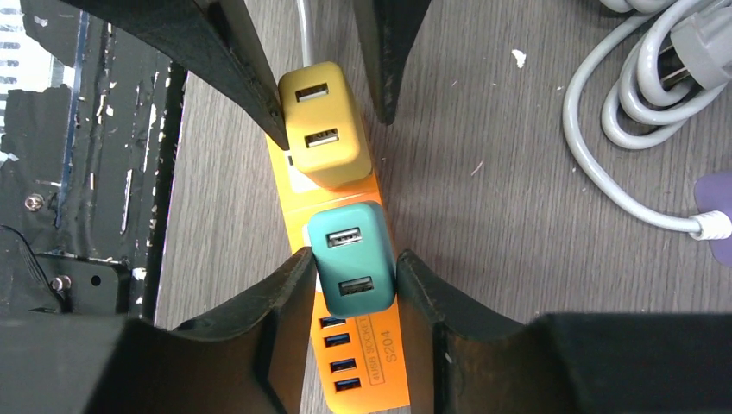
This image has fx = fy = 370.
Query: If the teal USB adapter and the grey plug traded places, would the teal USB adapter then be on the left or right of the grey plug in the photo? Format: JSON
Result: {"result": "right"}
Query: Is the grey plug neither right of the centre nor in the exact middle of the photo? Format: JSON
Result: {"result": "no"}
